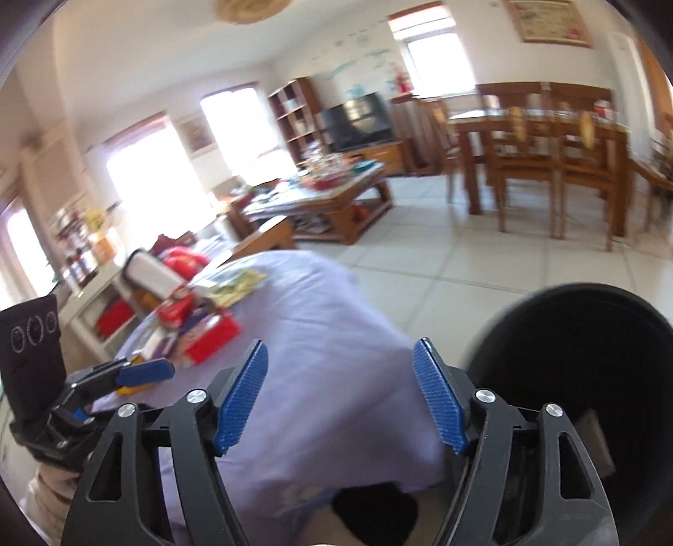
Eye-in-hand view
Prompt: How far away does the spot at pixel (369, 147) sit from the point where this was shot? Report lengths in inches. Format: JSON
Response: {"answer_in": 126.0}

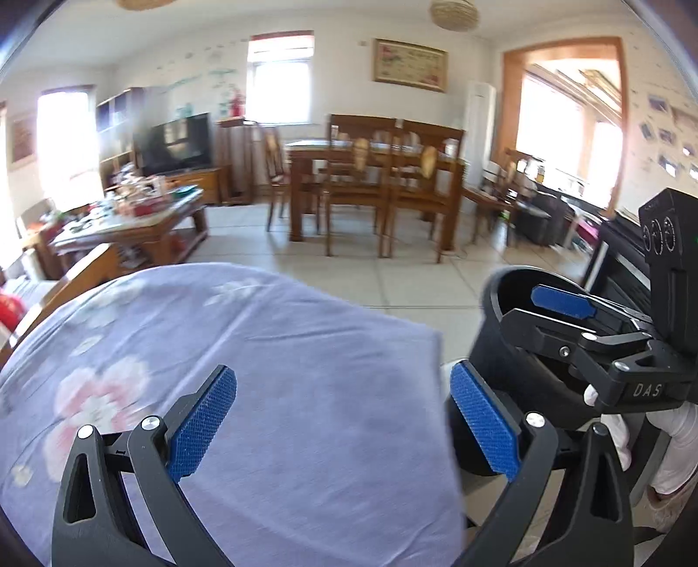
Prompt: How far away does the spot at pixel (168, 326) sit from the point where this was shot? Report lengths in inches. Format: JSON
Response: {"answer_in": 9.7}

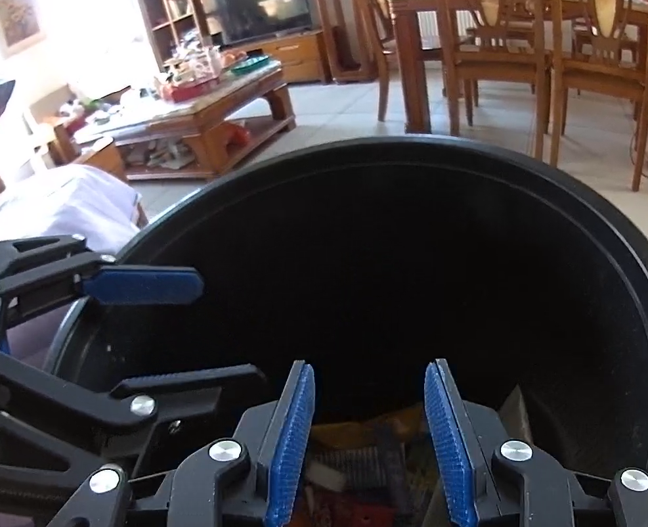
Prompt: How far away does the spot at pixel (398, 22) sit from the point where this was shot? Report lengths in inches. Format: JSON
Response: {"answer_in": 64.2}

